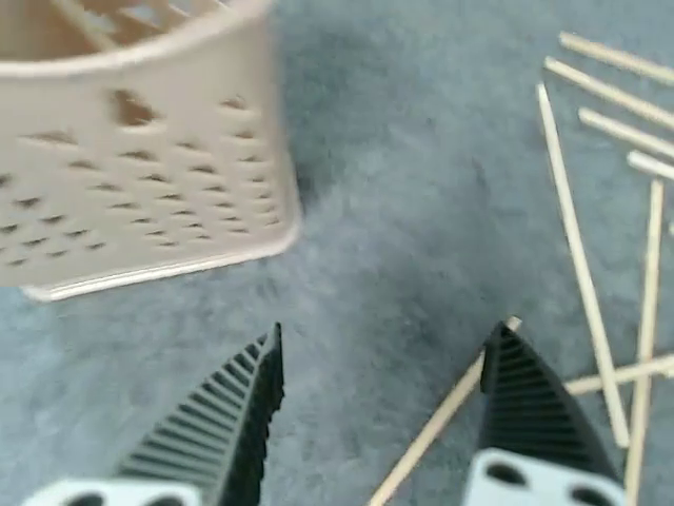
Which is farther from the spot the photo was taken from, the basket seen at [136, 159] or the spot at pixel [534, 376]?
the basket seen at [136, 159]

